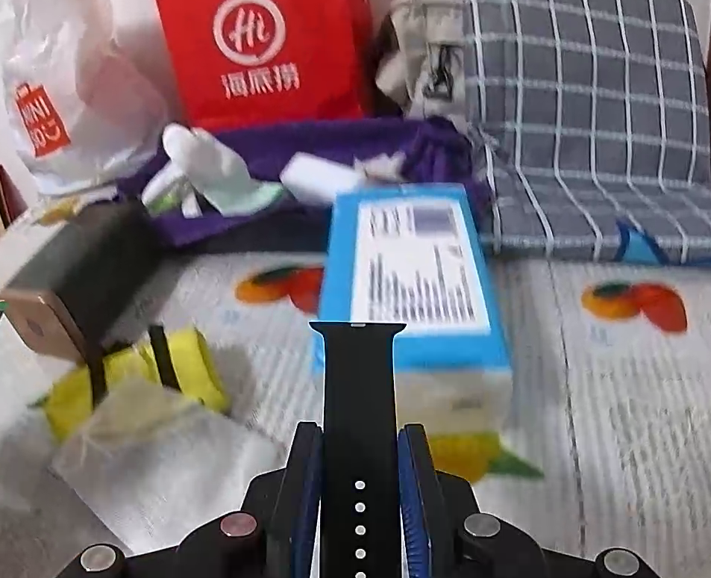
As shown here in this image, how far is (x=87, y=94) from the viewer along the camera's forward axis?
0.440m

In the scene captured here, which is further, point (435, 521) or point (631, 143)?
point (631, 143)

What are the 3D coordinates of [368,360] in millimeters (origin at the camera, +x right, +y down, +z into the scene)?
(4, 20, 127)

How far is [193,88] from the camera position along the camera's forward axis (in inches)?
19.96

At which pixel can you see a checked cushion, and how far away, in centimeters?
(583, 111), 38.0 centimeters

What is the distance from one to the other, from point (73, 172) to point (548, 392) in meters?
0.598

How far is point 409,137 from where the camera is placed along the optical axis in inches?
18.59

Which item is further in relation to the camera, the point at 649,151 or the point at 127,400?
the point at 649,151

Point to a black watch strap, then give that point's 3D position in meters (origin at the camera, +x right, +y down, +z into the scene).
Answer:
[360,395], at (0.001, 0.028, 0.118)

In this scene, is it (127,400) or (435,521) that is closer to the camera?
(435,521)

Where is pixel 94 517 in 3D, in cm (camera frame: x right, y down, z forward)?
(-14.4, 12.3, 20.0)

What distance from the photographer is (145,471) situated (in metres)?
0.204

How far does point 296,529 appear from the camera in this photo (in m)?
0.072

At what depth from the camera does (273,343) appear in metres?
0.291

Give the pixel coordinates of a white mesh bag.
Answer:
(157,447)

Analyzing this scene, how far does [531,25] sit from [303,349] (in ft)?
1.162

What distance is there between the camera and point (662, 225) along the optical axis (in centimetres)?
30.5

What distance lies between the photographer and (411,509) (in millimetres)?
83

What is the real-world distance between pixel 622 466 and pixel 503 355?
0.304 ft

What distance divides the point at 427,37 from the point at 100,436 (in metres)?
0.467
